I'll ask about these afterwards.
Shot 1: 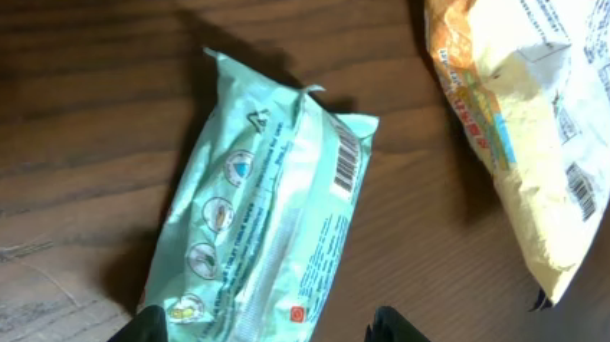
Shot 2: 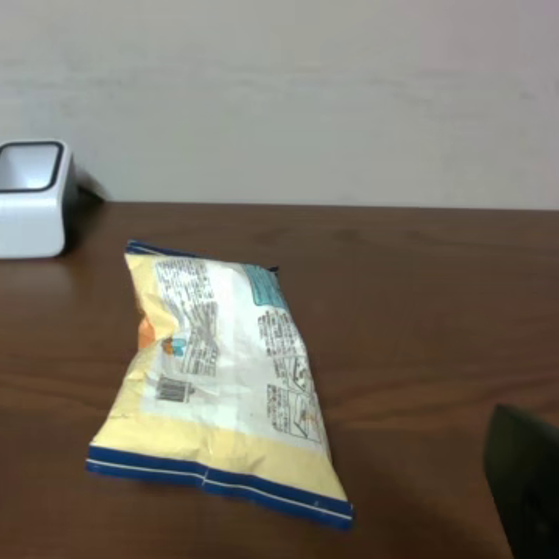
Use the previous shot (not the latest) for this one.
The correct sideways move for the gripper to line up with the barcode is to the right.
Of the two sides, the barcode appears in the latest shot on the left.
